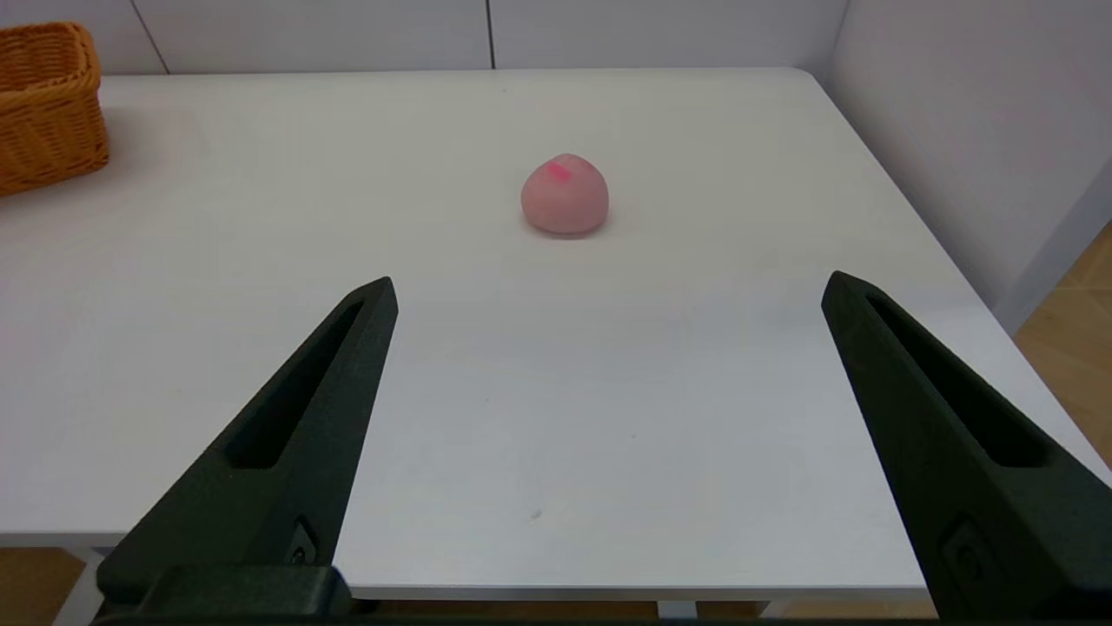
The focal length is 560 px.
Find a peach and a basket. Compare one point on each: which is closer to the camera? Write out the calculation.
Peach: at (564, 195), depth ≈ 39.5 cm
Basket: at (48, 105), depth ≈ 46.3 cm
Compare the depths: 39.5 < 46.3
Closer: peach
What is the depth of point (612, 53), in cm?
64.7
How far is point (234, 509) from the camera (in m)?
0.07
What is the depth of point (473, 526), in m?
0.27
